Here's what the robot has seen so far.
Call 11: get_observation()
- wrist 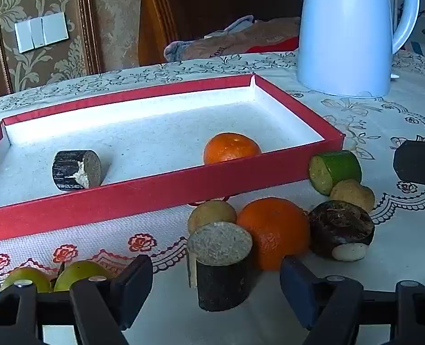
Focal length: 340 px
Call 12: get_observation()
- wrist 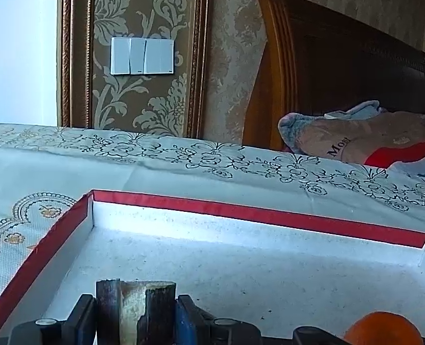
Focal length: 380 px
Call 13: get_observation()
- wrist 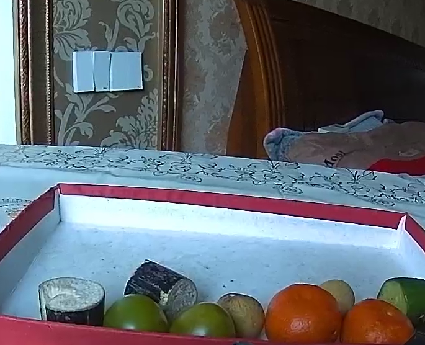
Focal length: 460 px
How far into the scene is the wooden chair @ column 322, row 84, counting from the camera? 147.8 centimetres
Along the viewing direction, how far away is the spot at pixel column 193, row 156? 65.9 centimetres
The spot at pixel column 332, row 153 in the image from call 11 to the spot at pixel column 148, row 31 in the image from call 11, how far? 113.9 centimetres
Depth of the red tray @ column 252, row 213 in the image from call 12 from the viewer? 31.5 centimetres
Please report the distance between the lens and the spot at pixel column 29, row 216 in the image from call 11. 20.6 centimetres
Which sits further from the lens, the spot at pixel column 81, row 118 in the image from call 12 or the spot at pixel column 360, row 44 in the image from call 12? the spot at pixel column 360, row 44 in the image from call 12
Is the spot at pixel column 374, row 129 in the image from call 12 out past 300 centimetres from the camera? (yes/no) no
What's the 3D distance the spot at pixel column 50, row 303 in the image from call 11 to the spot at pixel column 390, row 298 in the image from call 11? 9.9 centimetres
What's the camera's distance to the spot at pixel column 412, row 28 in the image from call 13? 224.5 centimetres
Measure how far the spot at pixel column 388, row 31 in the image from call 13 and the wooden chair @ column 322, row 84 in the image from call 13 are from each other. 84.5 centimetres
